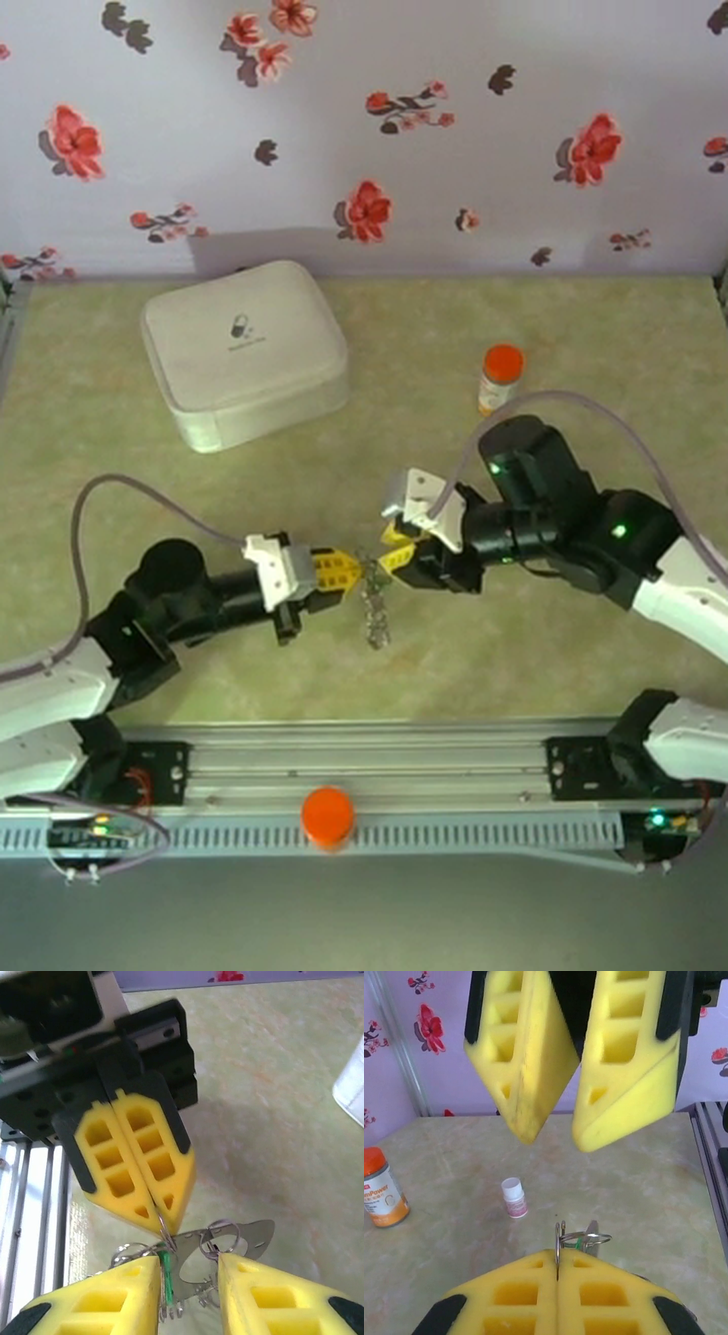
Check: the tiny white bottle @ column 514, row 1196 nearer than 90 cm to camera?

yes

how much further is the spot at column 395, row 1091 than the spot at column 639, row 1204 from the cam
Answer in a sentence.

Along the optical axis, the spot at column 395, row 1091 is offset behind the spot at column 639, row 1204 by 40.4 cm.

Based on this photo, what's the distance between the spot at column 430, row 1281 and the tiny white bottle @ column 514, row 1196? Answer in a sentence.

The tiny white bottle @ column 514, row 1196 lies at a distance from the spot at column 430, row 1281 of about 13.7 cm.

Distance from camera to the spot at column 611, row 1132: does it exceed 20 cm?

no

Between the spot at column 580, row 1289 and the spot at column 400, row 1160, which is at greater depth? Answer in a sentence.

Comparing how far the spot at column 580, row 1289 and the spot at column 400, row 1160 are from the camera, the farther is the spot at column 400, row 1160.

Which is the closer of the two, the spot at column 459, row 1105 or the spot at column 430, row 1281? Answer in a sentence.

Between the spot at column 459, row 1105 and the spot at column 430, row 1281, the lens is nearest to the spot at column 430, row 1281.

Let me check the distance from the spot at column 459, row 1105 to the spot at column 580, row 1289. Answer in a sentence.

Between the spot at column 459, row 1105 and the spot at column 580, row 1289, the distance is 84.7 cm.

